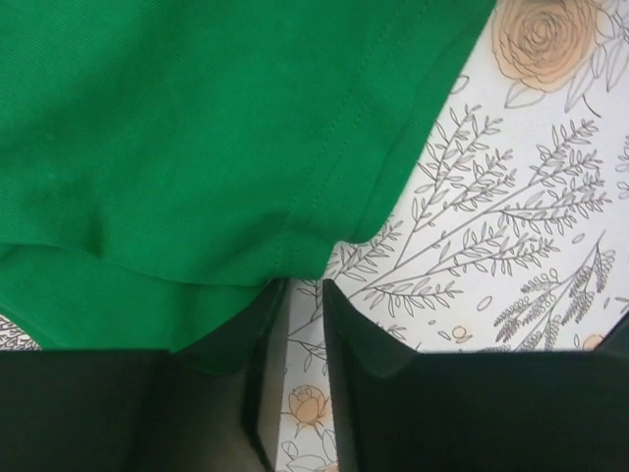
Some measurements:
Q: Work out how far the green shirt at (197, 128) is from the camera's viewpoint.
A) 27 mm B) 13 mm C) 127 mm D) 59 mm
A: C
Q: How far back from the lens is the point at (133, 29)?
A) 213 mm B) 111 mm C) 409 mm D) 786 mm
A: B
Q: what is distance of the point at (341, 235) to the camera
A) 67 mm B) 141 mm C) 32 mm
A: B
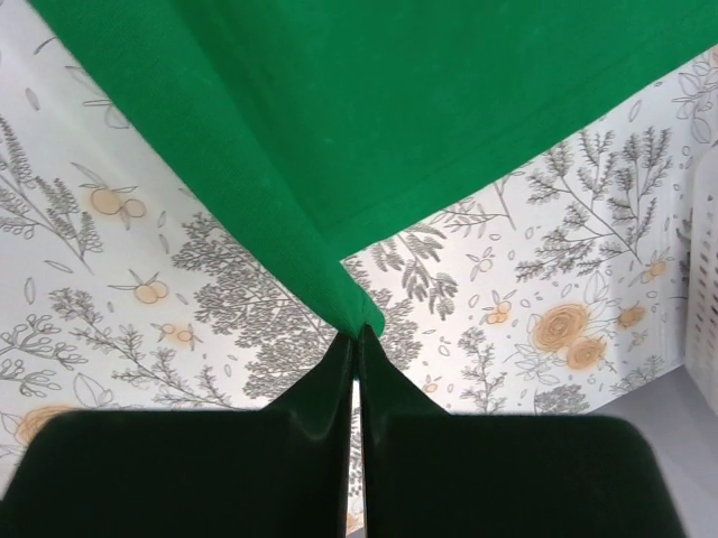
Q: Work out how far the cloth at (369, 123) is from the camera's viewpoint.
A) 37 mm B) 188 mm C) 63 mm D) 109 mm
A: B
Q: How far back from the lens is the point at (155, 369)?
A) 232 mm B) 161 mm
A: A
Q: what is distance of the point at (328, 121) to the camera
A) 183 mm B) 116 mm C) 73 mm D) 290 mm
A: A
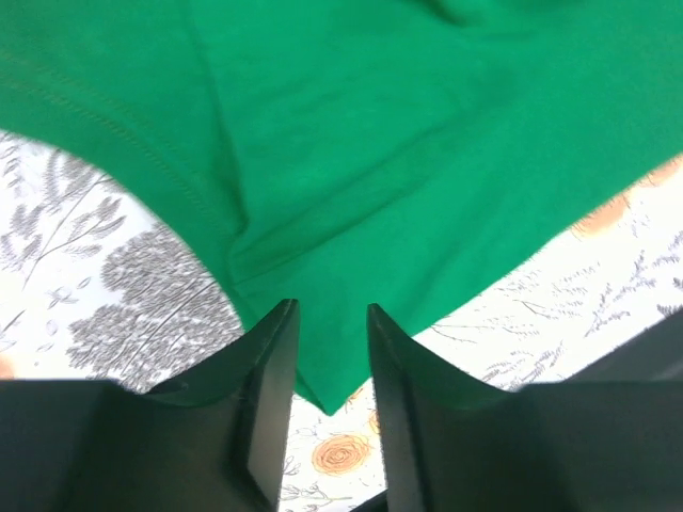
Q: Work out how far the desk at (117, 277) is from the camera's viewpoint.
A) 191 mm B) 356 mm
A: A
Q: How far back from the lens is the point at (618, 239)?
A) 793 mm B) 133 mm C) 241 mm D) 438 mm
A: C
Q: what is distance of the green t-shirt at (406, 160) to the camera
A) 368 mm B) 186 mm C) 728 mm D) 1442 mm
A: B
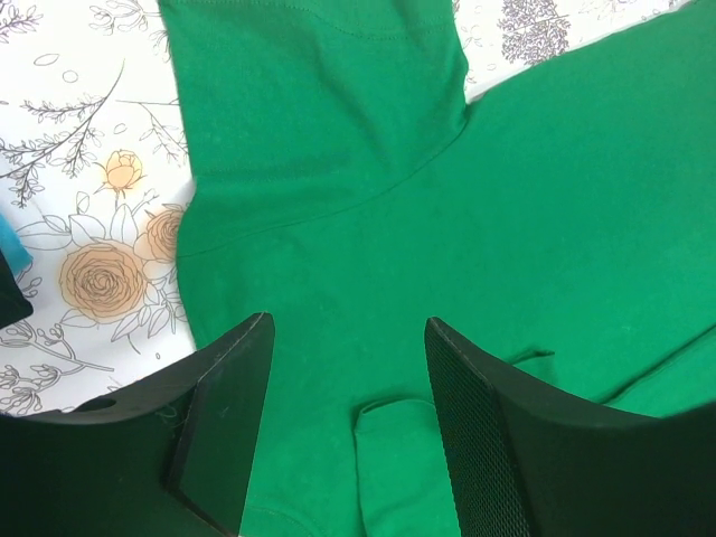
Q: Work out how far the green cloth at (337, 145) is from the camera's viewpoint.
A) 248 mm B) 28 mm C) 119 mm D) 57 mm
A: A
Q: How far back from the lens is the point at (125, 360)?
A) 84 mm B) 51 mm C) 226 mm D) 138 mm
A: C
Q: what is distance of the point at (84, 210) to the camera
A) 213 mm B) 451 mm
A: A
